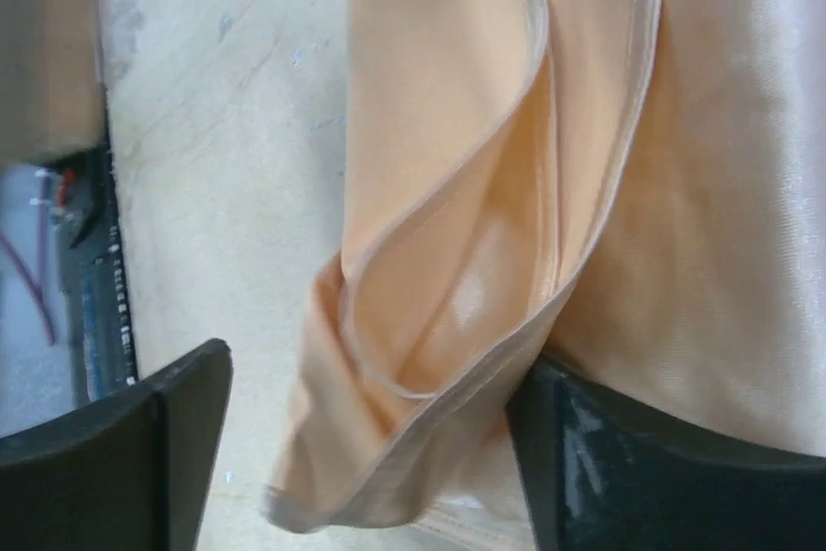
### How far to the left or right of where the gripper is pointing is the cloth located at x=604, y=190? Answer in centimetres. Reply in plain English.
From here, 6 cm right.

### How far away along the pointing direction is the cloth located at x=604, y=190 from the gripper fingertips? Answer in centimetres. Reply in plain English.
Around 2 cm forward.

